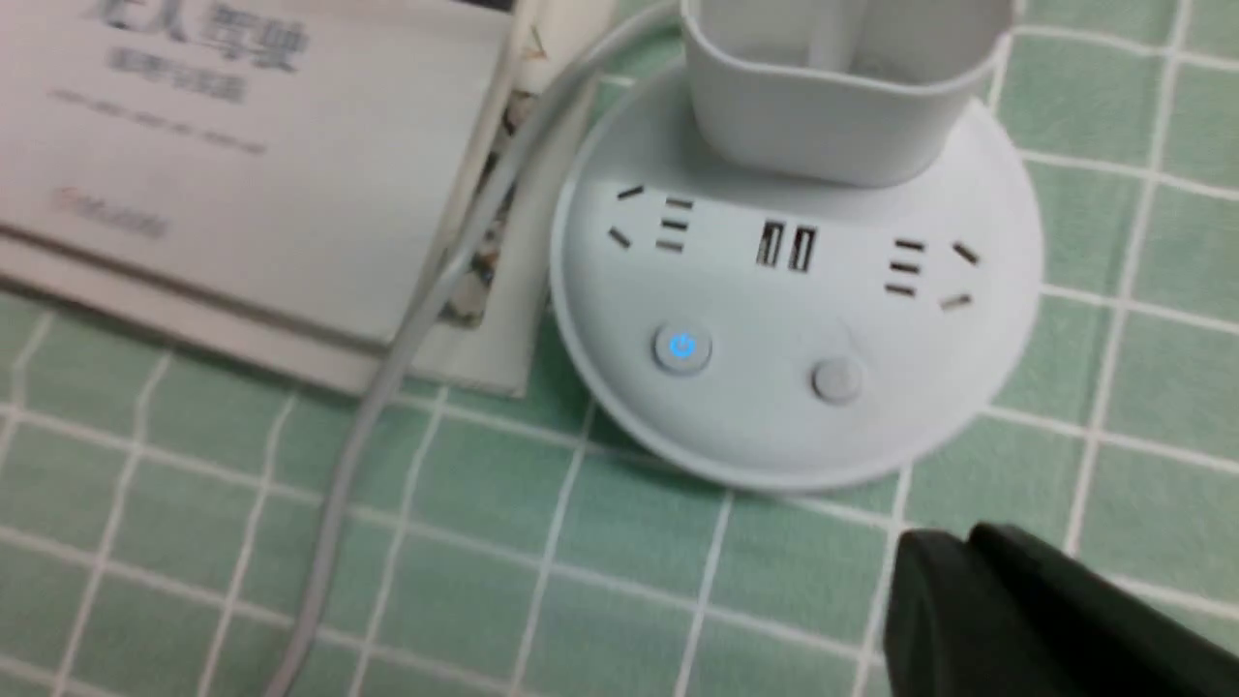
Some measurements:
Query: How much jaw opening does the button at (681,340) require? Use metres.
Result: roughly 0.015m
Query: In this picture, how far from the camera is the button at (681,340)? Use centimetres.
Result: roughly 23.7cm
